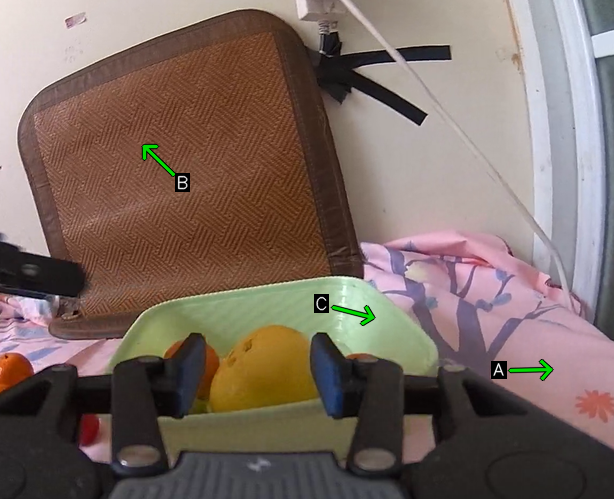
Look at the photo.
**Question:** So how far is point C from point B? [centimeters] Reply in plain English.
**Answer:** roughly 32.4cm

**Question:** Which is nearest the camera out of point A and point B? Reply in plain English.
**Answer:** The closer one is point A.

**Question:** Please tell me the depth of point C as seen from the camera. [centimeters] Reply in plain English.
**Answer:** 27.6cm, roughly.

